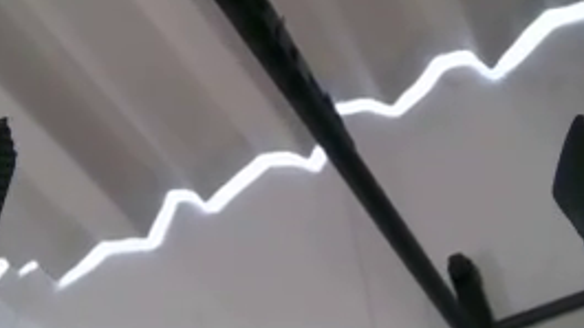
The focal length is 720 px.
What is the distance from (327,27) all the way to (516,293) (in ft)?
1.514

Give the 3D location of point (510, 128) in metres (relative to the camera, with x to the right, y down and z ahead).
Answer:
(0.328, -0.054, 1.135)

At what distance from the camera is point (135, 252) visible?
1.325 m

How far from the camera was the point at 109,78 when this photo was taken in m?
1.113

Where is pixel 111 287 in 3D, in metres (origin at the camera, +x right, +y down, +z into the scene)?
(-0.335, 0.227, 1.304)

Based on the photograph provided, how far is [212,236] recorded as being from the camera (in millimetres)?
1261

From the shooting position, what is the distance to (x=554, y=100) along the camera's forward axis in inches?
44.17

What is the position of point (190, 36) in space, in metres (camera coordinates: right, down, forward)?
(-0.154, -0.190, 1.063)

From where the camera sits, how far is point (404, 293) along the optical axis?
1.048 metres

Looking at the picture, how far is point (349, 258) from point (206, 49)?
38.6 centimetres

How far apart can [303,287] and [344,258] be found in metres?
0.078

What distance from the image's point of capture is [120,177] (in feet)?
4.135

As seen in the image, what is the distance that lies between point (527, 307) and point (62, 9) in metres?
0.762

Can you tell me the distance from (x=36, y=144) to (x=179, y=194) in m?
0.279

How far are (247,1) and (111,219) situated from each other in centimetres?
85.7

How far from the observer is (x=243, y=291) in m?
1.169

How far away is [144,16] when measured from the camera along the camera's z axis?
3.405 feet

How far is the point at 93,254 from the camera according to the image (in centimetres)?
136.7
